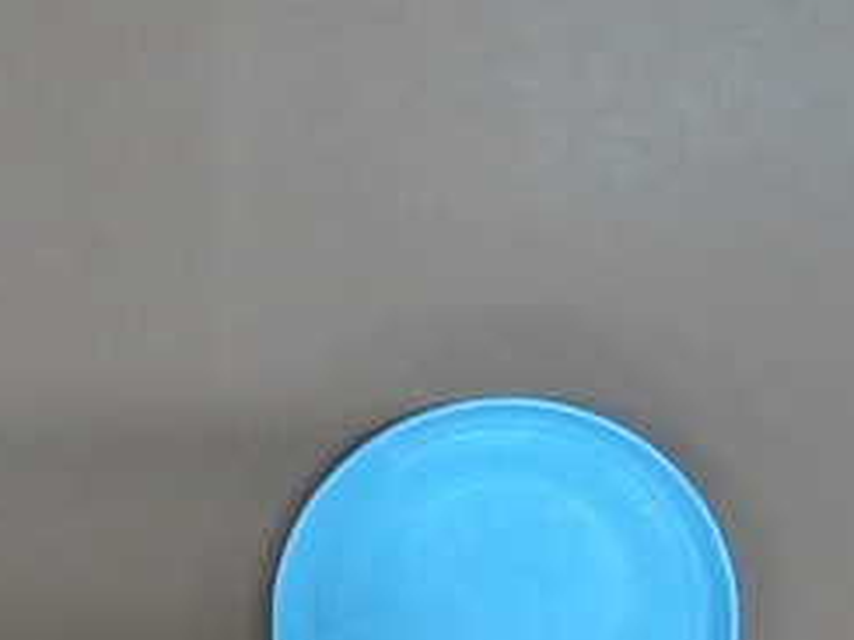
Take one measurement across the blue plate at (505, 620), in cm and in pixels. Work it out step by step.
Physical span ≈ 19.8 cm
Edges: (274, 622), (740, 622)
Span in pixels = 740 − 274 = 466 px
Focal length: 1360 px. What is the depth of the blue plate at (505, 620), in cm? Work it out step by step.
Depth = focal length × physical span ÷ span in pixels = 1360 × 19.8 ÷ 466 = 57.8 cm
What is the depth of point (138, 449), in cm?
59.1
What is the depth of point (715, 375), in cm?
57.6
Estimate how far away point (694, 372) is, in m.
0.577
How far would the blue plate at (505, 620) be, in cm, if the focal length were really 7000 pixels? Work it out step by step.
Depth = focal length × physical span ÷ span in pixels = 7000 × 19.8 ÷ 466 = 297.4 cm
